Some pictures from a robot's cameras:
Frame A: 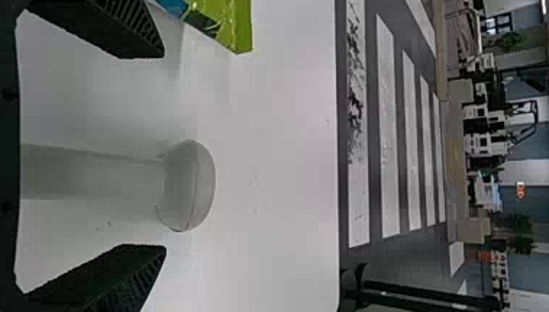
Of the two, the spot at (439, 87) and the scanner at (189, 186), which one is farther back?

The spot at (439, 87)

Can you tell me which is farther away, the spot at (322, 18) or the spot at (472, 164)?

The spot at (472, 164)

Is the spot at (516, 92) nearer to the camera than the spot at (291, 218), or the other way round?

The spot at (291, 218)

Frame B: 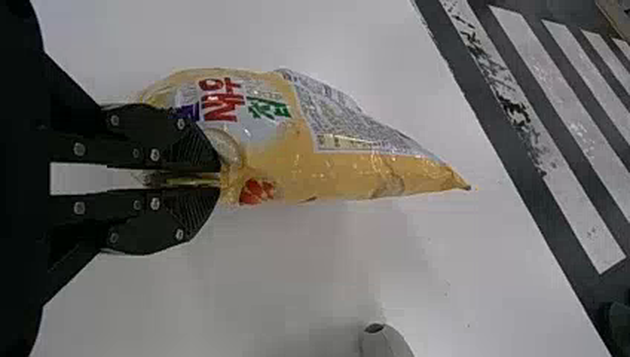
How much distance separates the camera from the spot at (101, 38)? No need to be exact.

31 cm

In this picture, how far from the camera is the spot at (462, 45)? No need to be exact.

232 cm

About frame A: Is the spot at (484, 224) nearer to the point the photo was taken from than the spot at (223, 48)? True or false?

False

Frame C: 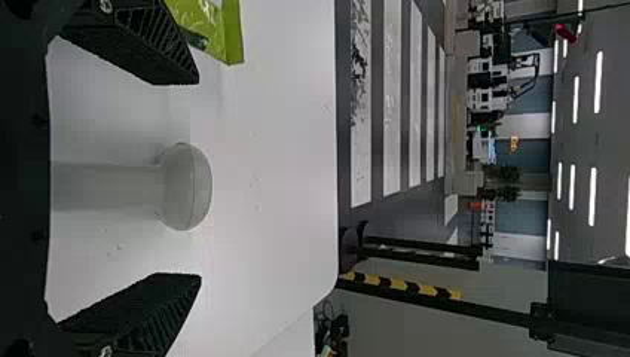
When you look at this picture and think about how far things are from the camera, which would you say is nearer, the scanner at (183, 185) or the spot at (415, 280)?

The scanner at (183, 185)

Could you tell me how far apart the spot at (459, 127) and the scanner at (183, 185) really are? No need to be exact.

724 cm

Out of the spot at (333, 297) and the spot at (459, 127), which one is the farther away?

The spot at (459, 127)

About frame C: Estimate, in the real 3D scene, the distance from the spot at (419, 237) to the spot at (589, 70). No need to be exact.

642 cm

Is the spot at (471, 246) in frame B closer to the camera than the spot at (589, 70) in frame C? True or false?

True

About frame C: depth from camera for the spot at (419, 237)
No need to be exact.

443 cm

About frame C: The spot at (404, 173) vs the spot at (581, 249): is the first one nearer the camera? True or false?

True

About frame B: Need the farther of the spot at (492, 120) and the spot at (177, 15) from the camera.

The spot at (492, 120)

